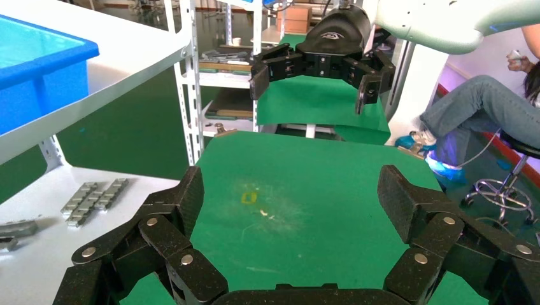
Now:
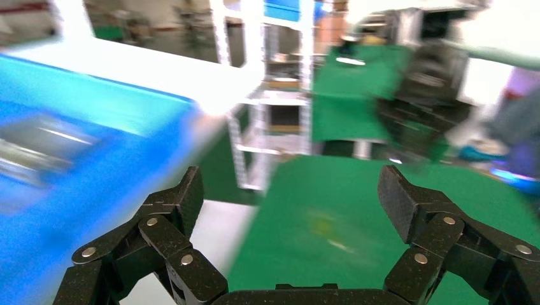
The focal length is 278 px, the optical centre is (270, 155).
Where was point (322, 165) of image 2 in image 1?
[258, 141]
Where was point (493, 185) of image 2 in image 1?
[411, 161]
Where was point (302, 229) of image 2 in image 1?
[229, 199]
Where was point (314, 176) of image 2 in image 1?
[249, 150]
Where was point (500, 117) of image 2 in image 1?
[430, 110]
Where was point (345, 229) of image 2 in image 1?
[272, 198]
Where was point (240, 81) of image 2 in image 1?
[168, 43]
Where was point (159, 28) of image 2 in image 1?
[109, 3]
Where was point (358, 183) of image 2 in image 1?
[291, 157]
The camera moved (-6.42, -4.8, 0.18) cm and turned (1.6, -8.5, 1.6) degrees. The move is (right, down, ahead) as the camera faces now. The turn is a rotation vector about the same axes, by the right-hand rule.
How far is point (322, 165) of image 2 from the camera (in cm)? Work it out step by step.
In image 1: (258, 141)
Lens distortion: small
Without the rotation = (258, 141) rotated by (-1.6, 8.5, -1.6) degrees = (299, 149)
Shift in x = 299 - 322 = -23 px
Pixels from centre = 299 - 270 = 29 px
Depth = (focal length · move right - pixels from centre · move ahead) / shift = (278 · (-6.42) - 29 · 0.18) / (-23) = (-1784.76 - 5.22) / (-23) = -1789.98 / (-23) = 77.8 cm
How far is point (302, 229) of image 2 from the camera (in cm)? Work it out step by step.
In image 1: (229, 199)
Lens distortion: small
Without the rotation = (229, 199) rotated by (-1.6, 8.5, -1.6) degrees = (272, 207)
Shift in x = 272 - 302 = -30 px
Pixels from centre = 272 - 270 = 2 px
Depth = (focal length · move right - pixels from centre · move ahead) / shift = (278 · (-6.42) - 2 · 0.18) / (-30) = (-1784.76 - 0.36) / (-30) = -1785.12 / (-30) = 59.5 cm
